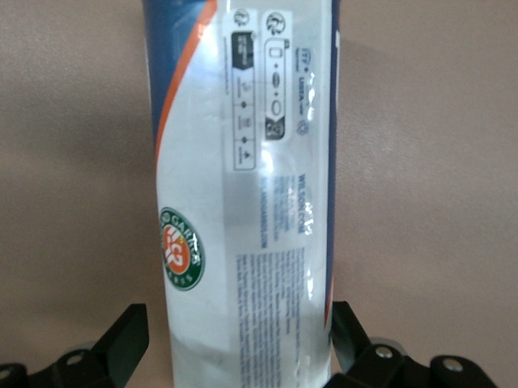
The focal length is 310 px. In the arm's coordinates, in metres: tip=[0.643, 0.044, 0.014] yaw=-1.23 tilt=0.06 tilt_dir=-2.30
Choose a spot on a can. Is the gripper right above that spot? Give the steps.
Can: at (244, 70)
Going straight down, the gripper lands at: (241, 293)
Offset right in the picture ≈ 0.005 m
Offset up in the picture ≈ 0.107 m
Picture right, in the arm's axes = (cos(yaw), sin(yaw)) = (cos(-1.23), sin(-1.23)) = (0.334, -0.942)
Picture up, in the arm's axes = (-sin(yaw), cos(yaw)) = (0.942, 0.334)
Move = offset right × picture right + offset up × picture up = 0.005 × (0.334, -0.942) + 0.107 × (0.942, 0.334) = (0.102, 0.031) m
Goal = tip + move = (0.643, 0.044) + (0.102, 0.031) = (0.745, 0.075) m
Length of the move = √(0.102² + 0.031²) = 0.107 m
Lined up (within 0.02 m)? 0.107 ≥ 0.02, so no
